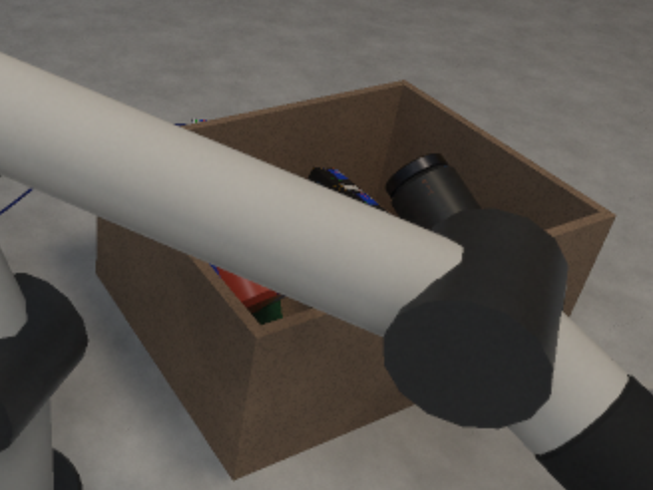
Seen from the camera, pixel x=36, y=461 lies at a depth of 0.558 m.
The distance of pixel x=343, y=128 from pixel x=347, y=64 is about 0.485 m.
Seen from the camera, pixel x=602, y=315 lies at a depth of 0.981 m.
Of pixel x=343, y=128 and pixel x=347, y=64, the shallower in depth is pixel x=343, y=128.
